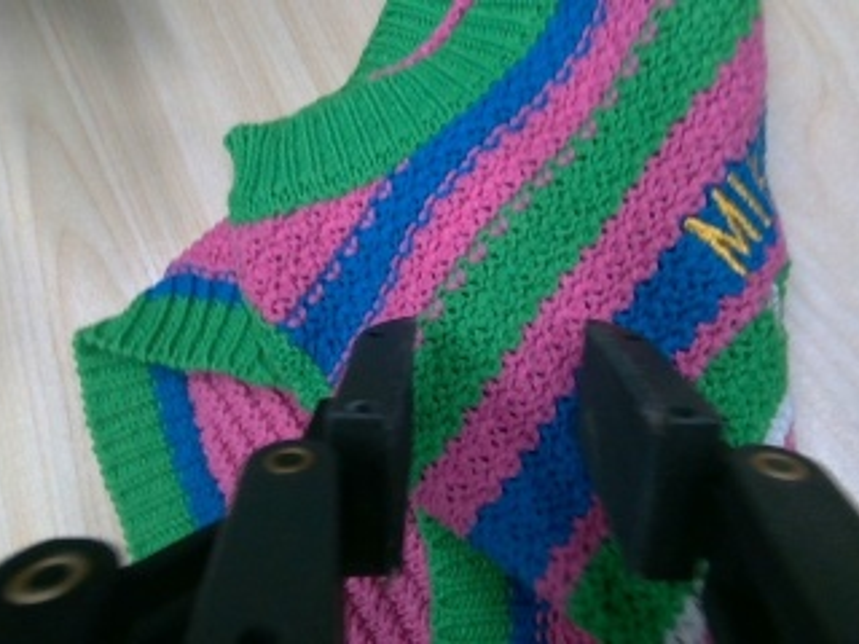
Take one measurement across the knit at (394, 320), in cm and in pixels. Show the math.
True size ≈ 13.6 cm
Opposite edges: (106, 320), (779, 320)
Size in pixels = 779 - 106 = 673 px
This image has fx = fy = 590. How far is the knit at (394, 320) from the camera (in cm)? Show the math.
Distance = focal length * true size / size in pixels = 590 * 13.6 / 673 = 11.9 cm
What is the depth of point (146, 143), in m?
0.163
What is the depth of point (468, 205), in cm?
11.8
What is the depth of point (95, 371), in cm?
12.9
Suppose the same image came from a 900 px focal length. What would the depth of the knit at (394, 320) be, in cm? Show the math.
Distance = focal length * true size / size in pixels = 900 * 13.6 / 673 = 18.2 cm
